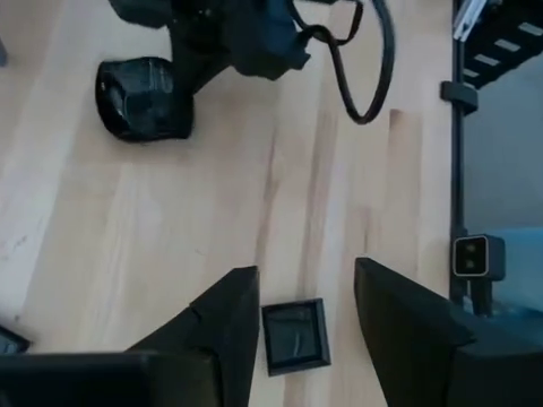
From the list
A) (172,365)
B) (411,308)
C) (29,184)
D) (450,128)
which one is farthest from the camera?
(450,128)

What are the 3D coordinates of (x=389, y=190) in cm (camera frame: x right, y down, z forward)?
(13.4, -1.5, 41.7)

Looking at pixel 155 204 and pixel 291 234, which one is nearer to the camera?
pixel 155 204

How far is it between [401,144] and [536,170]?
1.509m

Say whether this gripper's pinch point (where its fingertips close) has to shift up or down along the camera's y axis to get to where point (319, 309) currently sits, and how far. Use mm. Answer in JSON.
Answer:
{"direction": "down", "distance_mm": 82}

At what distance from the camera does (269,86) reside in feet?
1.320

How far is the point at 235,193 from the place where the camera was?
364mm

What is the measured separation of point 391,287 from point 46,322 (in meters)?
0.308

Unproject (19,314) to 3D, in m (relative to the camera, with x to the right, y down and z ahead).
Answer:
(-0.203, 0.090, 0.291)

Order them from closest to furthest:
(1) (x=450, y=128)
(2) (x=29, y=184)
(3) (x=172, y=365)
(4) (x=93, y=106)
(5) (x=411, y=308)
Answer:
(3) (x=172, y=365)
(5) (x=411, y=308)
(2) (x=29, y=184)
(4) (x=93, y=106)
(1) (x=450, y=128)

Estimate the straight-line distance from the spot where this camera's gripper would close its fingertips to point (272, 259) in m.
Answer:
0.253

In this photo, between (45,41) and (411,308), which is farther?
(45,41)

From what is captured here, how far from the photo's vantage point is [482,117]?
5.075ft

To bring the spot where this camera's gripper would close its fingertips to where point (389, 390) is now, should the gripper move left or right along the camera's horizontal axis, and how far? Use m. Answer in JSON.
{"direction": "right", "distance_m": 0.017}

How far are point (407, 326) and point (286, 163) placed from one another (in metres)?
0.322

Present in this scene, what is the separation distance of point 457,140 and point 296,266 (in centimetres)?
27.1

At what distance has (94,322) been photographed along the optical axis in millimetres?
304

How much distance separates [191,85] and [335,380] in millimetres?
309

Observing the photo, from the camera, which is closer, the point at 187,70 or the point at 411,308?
the point at 411,308

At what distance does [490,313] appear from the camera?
38.3 cm

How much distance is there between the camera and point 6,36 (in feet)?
1.102

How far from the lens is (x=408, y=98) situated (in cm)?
45.7

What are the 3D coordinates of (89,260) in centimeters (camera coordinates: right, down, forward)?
(-15.7, 4.9, 31.4)

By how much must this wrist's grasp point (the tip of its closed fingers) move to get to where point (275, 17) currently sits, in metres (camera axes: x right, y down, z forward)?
(-0.007, -0.148, 0.142)

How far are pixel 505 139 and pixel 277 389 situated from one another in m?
1.633

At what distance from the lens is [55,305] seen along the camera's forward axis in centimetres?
29.9

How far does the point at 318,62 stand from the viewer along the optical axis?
42.8 centimetres
